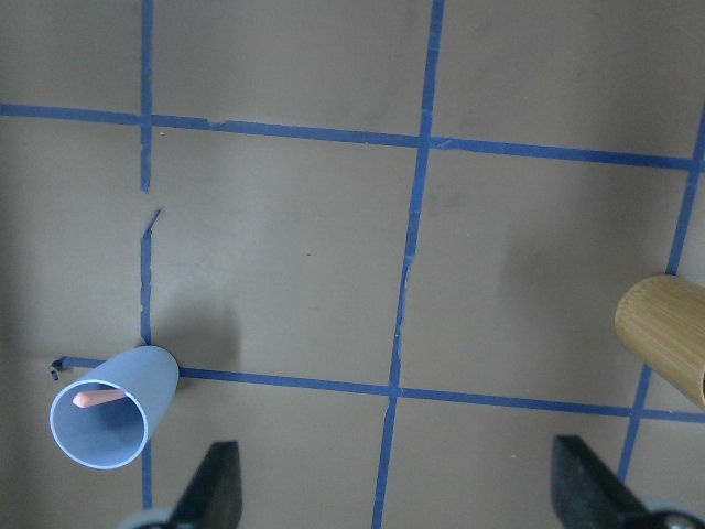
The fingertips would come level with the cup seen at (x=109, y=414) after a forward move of 29cm.
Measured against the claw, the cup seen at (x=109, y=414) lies left.
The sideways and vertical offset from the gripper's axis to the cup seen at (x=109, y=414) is 23cm to the left and 10cm down.
